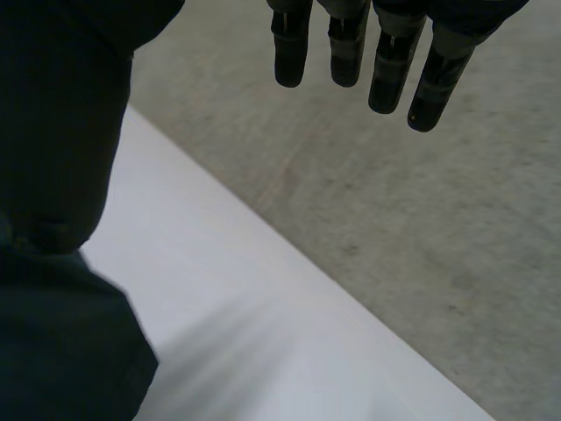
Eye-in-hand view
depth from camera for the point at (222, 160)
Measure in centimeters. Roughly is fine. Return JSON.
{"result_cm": 77}
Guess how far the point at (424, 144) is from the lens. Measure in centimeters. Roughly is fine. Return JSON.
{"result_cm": 60}
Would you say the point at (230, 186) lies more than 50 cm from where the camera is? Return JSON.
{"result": true}
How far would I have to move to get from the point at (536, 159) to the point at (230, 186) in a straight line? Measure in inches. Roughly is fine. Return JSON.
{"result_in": 22}
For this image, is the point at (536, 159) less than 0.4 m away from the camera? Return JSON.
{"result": false}
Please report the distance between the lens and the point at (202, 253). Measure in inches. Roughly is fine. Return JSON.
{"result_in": 20}
